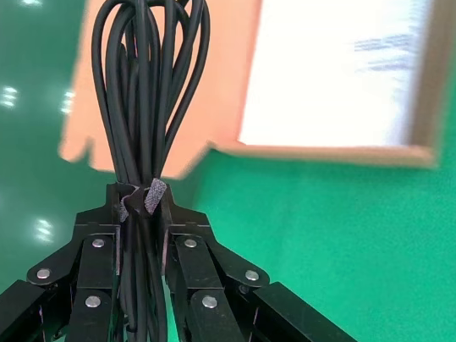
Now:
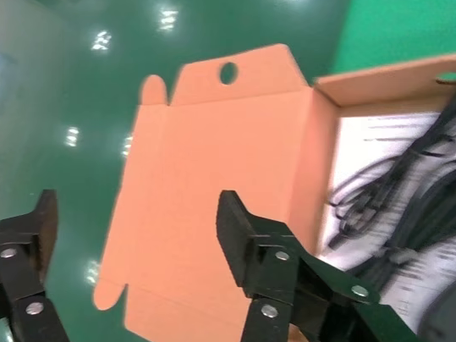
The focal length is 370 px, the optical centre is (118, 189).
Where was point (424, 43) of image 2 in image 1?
out of view
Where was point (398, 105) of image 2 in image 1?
out of view
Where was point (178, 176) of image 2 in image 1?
hidden
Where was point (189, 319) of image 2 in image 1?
hidden
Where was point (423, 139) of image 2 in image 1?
out of view
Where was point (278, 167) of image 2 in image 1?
[219, 4]
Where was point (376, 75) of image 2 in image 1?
out of view
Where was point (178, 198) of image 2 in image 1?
hidden
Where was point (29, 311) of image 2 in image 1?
on the gripper
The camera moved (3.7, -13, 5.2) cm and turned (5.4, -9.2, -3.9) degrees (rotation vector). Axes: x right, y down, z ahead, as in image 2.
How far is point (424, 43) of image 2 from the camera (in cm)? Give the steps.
In image 1: out of view, so can't triangulate
Depth ≈ 29.8 cm
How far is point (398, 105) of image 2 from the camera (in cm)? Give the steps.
In image 1: out of view, so can't triangulate
Depth ≈ 30.2 cm
